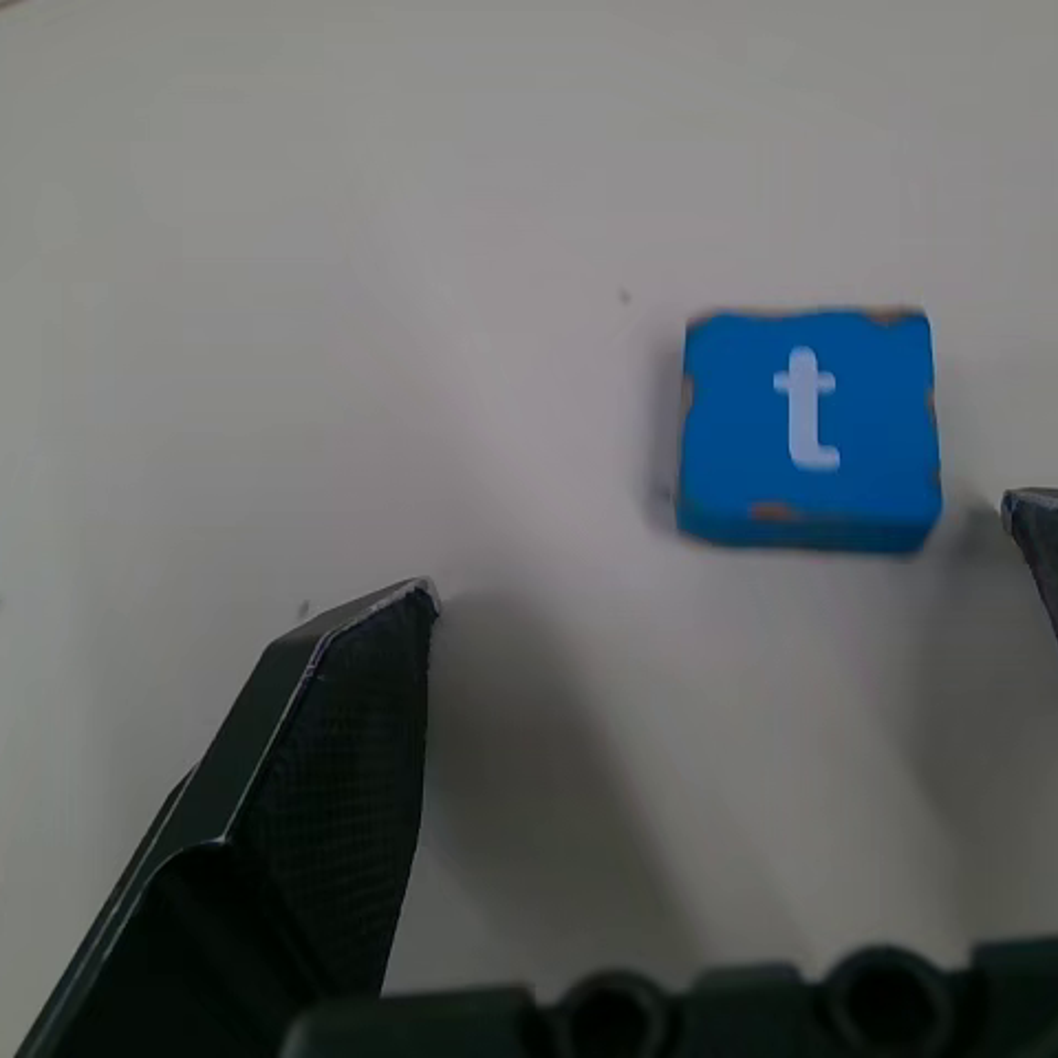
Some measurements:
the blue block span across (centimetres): 2.9
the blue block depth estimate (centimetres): 10.0
